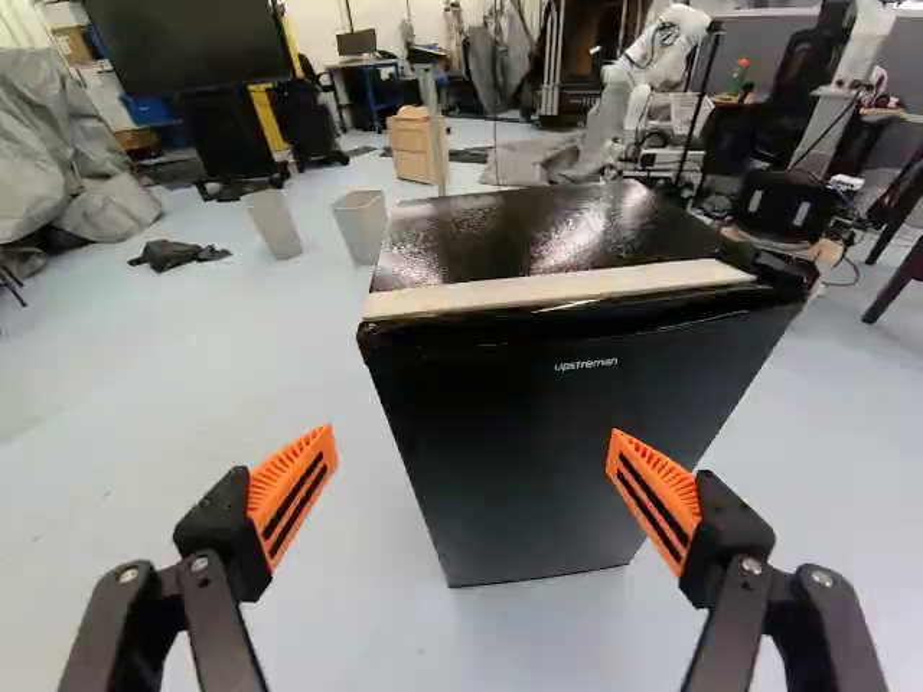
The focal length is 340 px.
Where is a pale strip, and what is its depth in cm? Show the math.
Location: (561, 287)
Edge pixels: (364, 308), (740, 270)
Apparent size = √((740 - 364)² + (308 - 270)²) = 378 px
True size ≈ 41.8 cm
Depth = focal length × true size / apparent size = 340 × 41.8 / 378 = 37.6 cm
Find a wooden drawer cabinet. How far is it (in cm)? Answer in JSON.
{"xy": [418, 150], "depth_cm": 311.1}
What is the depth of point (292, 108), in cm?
380.1
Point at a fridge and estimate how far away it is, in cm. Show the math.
Location: (561, 418)
Edge pixels: (380, 399), (766, 359)
Apparent size = √((766 - 380)² + (399 - 359)²) = 388 px
True size ≈ 45.4 cm
Depth = focal length × true size / apparent size = 340 × 45.4 / 388 = 39.8 cm
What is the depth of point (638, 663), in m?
0.700
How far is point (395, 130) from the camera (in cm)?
306.9
